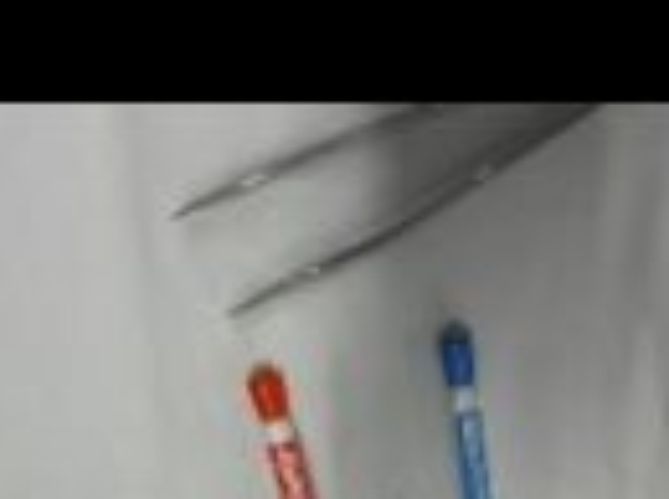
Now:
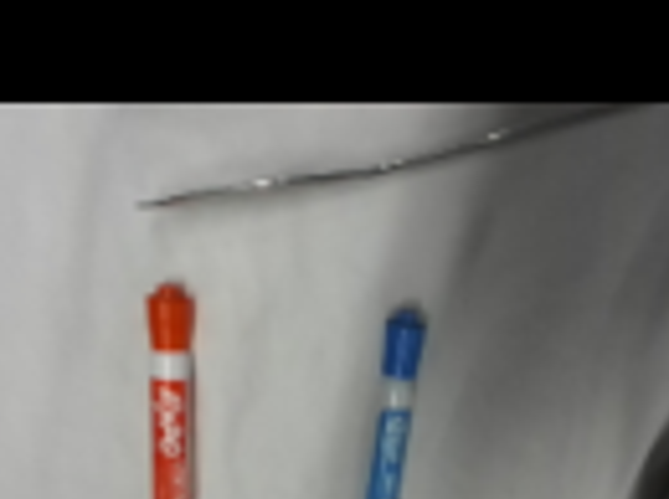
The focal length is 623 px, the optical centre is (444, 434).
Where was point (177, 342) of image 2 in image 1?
[279, 411]
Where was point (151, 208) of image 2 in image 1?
[232, 316]
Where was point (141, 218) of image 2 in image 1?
[225, 324]
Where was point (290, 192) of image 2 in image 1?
[334, 268]
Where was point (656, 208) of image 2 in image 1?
[630, 183]
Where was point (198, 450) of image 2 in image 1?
[317, 491]
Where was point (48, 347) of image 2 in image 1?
[181, 445]
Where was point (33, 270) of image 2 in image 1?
[154, 389]
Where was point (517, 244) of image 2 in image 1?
[525, 248]
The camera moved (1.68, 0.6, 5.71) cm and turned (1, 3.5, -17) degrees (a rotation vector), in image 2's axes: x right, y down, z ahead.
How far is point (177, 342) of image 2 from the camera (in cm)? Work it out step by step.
Same point in image 1: (279, 411)
Lens distortion: small
Without the rotation = (279, 411) rotated by (-1, -3.5, 17) degrees = (251, 368)
Parallax in x = 251 - 177 = 74 px
Pixels from centre = 251 - 444 = -193 px
Depth = (focal length · move right - pixels from centre · move ahead) / parallax = (623 · 1.68 - (-193) · 5.71) / 74 = (1046.64 - (-1102.03)) / 74 = 2148.67 / 74 = 29.0 cm
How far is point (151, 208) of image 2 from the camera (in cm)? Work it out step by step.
Same point in image 1: (232, 316)
Lens distortion: small
Without the rotation = (232, 316) rotated by (-1, -3.5, 17) degrees = (233, 261)
Parallax in x = 233 - 151 = 82 px
Pixels from centre = 233 - 444 = -211 px
Depth = (focal length · move right - pixels from centre · move ahead) / parallax = (623 · 1.68 - (-211) · 5.71) / 82 = (1046.64 - (-1204.81)) / 82 = 2251.45 / 82 = 27.5 cm
